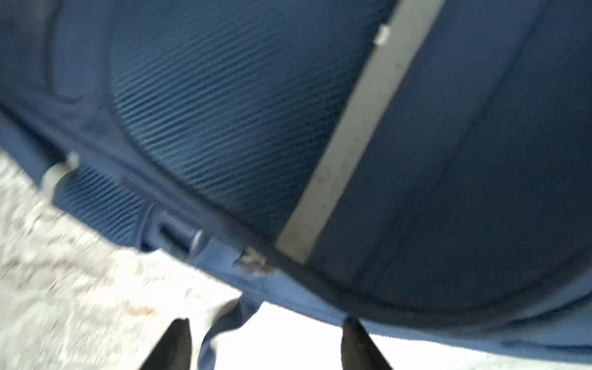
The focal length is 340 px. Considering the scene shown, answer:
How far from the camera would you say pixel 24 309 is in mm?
300

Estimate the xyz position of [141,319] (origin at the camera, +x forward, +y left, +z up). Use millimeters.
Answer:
(280, 128, -102)

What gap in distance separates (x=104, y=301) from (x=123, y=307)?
1.9 centimetres

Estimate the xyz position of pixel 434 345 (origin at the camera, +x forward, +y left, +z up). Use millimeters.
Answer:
(240, -90, -96)

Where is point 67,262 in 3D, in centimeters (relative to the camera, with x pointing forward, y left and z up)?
(28.7, 20.2, -6.2)

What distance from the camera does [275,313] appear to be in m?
0.26

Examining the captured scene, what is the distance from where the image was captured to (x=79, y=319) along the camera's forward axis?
0.29 m

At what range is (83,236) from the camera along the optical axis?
0.28 meters

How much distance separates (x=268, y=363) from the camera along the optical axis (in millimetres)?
264

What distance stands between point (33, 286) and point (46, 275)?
1.8 centimetres

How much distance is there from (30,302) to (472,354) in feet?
1.18

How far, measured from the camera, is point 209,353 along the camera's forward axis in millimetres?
272

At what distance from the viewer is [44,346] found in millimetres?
301

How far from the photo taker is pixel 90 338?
291 mm

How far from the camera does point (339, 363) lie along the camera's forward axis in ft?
0.83

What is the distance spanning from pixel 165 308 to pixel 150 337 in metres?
0.03
